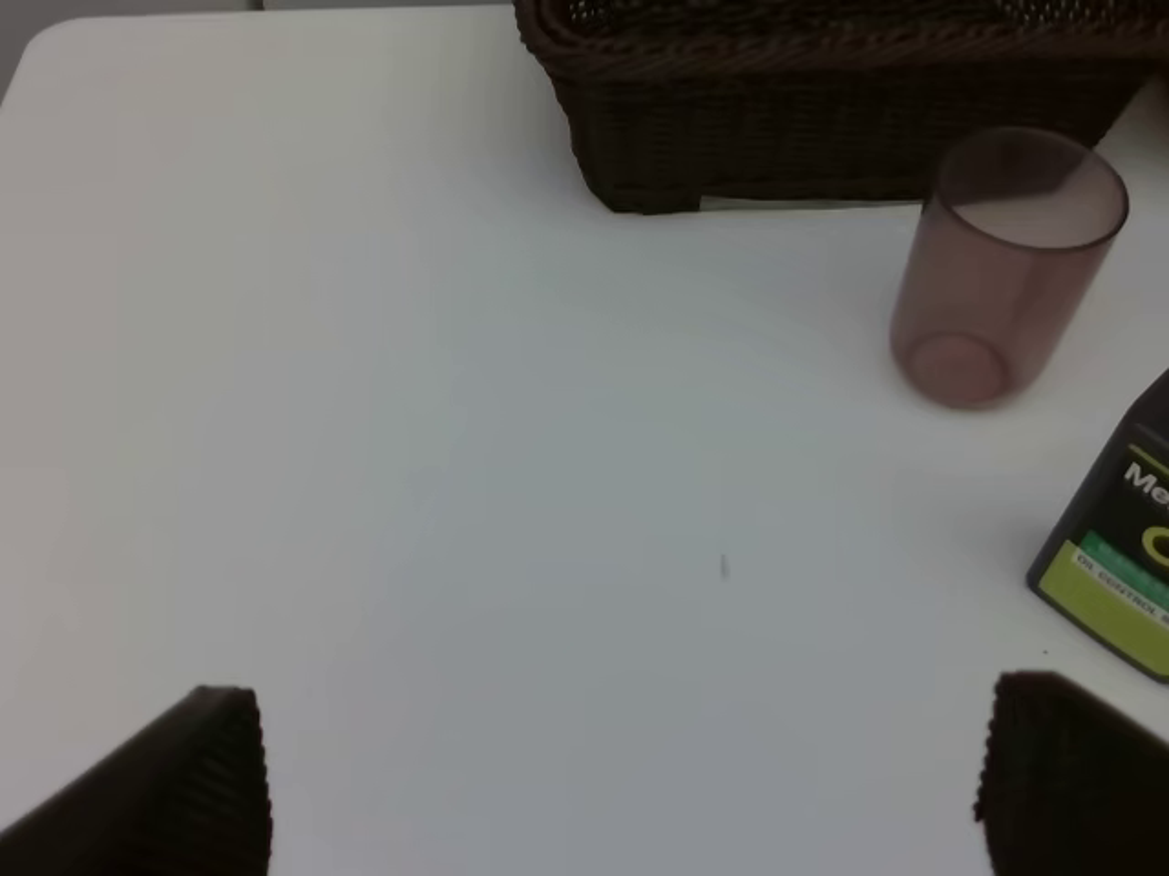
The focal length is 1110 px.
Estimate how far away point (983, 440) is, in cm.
46.9
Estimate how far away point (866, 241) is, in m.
0.55
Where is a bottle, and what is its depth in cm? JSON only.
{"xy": [1102, 564], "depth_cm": 38.1}
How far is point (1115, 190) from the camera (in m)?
0.41
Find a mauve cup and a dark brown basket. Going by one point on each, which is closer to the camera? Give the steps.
Mauve cup: pixel (1025, 214), depth ≈ 43.9 cm
Dark brown basket: pixel (691, 99), depth ≈ 49.8 cm
Depths: 43.9 < 49.8
Closer: mauve cup
